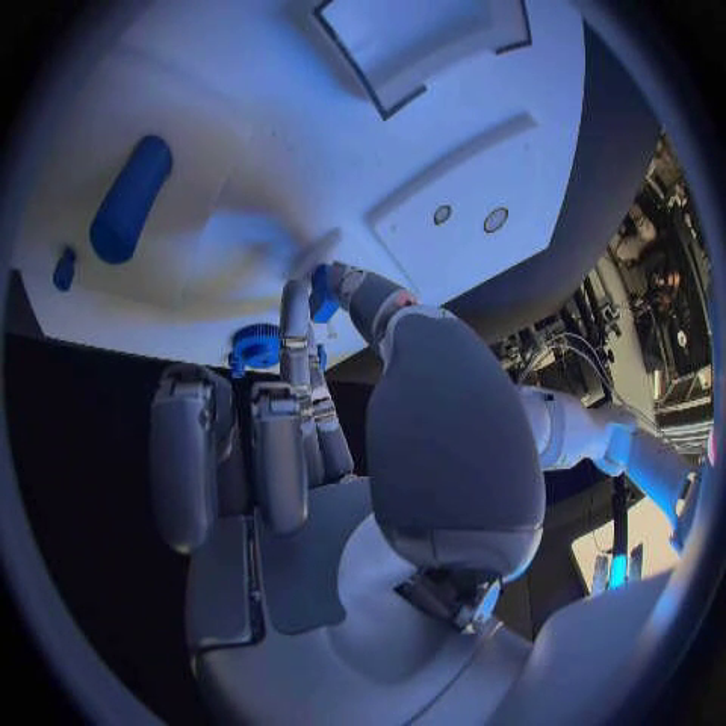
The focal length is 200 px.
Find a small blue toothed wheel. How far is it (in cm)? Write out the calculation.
Location: (253, 347)
Edges: (254, 324), (254, 366)
Apparent span = 366 − 324 = 42 px
Physical span ≈ 3.9 cm
Distance from the camera = focal length × physical span ÷ apparent span = 200 × 3.9 ÷ 42 = 18.6 cm
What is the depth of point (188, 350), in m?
0.169
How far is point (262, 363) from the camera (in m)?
0.198
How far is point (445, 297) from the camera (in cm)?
21.5
